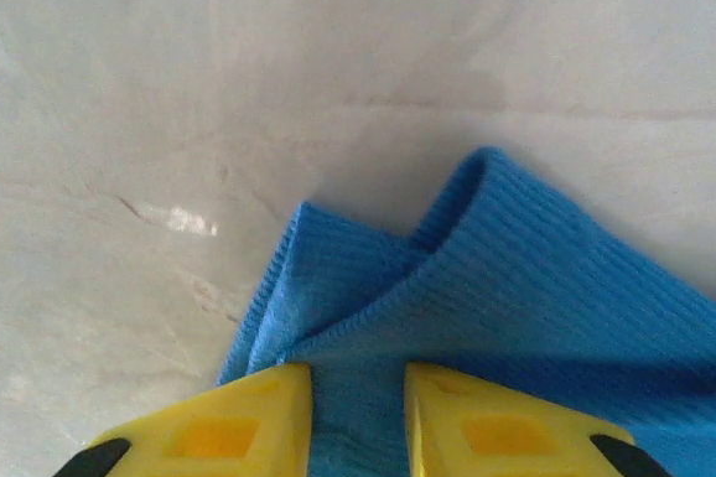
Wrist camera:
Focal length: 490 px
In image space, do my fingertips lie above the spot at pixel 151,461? yes
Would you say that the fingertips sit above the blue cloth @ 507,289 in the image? no
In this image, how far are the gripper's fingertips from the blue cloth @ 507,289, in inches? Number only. 1.4
